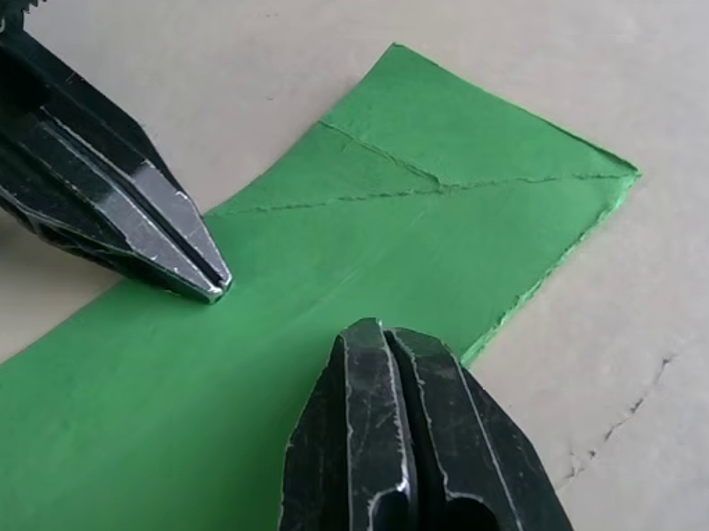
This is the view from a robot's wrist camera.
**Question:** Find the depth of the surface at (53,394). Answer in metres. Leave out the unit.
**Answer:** 0.110

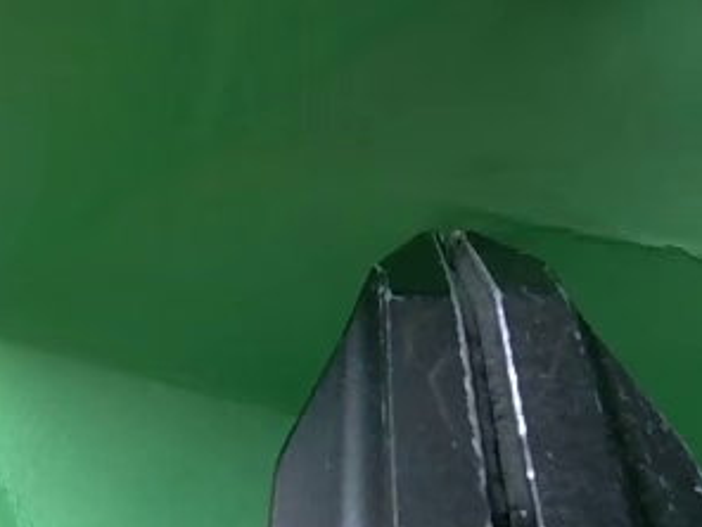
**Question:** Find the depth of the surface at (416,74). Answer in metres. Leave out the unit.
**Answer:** 0.089

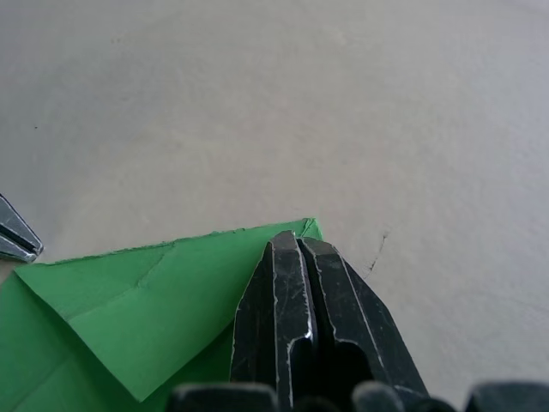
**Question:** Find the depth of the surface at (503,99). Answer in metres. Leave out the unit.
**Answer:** 0.126

